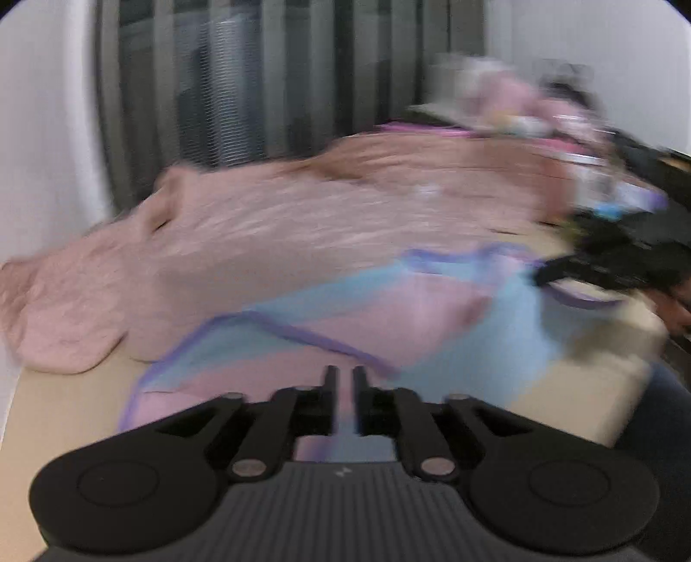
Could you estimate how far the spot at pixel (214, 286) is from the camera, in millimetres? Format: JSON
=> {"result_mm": 350}
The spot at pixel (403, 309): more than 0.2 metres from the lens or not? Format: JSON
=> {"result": true}
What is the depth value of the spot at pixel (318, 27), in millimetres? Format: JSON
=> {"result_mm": 627}
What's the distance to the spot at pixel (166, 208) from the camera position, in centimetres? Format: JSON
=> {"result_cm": 56.3}
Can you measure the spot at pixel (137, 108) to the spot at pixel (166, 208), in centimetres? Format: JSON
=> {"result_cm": 31.3}
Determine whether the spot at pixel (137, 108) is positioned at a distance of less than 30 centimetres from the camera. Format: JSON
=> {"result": false}
